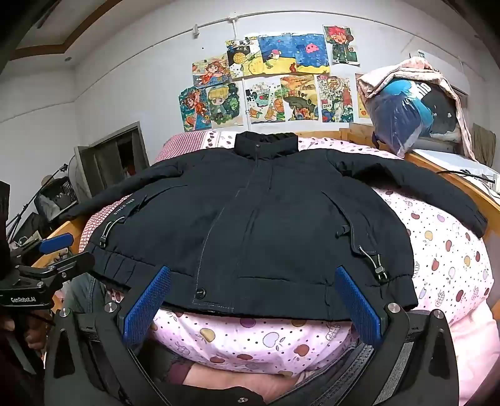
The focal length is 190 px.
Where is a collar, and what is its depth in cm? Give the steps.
Position in the image: (266, 144)
Edge pixels: (234, 145), (298, 147)
Apparent size = √((298 − 234)² + (147 − 145)²) = 64 px
True size ≈ 22.6 cm
Distance = focal length × true size ÷ apparent size = 190 × 22.6 ÷ 64 = 67.1 cm
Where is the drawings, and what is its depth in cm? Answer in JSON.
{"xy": [268, 81], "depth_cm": 111.9}
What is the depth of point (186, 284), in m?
0.212
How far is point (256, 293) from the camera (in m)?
0.192
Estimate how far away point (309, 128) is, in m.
1.239
